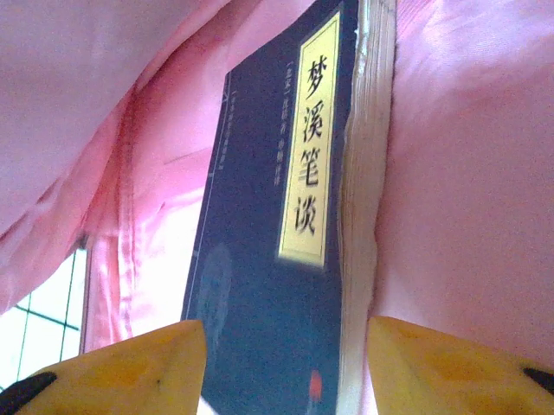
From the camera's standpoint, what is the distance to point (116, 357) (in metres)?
0.072

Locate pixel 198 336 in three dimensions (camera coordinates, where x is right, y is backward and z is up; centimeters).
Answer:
(-2.0, -8.9, -3.3)

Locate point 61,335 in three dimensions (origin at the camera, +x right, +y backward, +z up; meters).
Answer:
(-0.229, -0.359, -0.131)

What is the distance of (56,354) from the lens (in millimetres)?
357

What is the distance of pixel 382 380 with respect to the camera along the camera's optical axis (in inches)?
3.22

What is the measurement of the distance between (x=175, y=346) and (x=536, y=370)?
0.232 ft

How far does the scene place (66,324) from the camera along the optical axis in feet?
1.164

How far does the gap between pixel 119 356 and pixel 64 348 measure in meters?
0.353

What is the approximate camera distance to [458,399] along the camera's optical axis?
55 mm

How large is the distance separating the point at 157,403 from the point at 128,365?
1.3 centimetres

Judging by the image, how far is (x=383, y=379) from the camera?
0.265ft

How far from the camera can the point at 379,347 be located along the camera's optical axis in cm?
8.3

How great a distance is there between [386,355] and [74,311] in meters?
0.363

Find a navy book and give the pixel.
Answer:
(260,226)

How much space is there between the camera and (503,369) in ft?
0.206
